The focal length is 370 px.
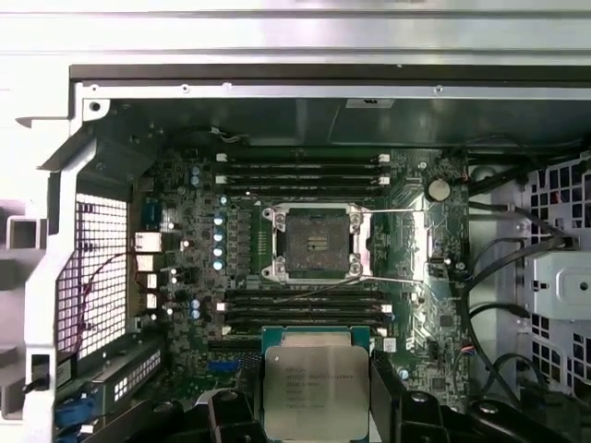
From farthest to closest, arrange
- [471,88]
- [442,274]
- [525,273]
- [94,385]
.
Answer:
[442,274] → [525,273] → [94,385] → [471,88]

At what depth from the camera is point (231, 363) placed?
0.339 metres

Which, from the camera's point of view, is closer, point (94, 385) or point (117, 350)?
point (94, 385)

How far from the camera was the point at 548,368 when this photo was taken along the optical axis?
0.323 meters

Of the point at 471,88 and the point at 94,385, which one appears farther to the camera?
the point at 94,385

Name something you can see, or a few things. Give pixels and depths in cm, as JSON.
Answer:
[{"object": "black socket", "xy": [315, 244], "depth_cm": 34.2}, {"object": "cpu", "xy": [315, 391], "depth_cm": 14.8}]

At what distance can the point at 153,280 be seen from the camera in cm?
32.9

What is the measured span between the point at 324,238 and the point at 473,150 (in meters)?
0.169

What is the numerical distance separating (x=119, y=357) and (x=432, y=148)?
0.325 metres

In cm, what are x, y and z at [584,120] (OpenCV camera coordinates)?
(20.7, -7.5, 25.8)

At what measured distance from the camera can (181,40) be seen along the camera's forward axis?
373 millimetres

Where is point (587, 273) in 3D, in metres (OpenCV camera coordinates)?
(0.212, 0.035, 0.261)

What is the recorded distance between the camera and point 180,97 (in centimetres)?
19.8

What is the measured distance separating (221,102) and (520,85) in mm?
164

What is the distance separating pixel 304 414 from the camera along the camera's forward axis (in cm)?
14.8

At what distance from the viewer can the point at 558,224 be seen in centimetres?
31.2

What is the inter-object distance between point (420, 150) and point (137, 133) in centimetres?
24.7

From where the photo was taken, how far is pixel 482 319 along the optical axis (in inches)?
13.90
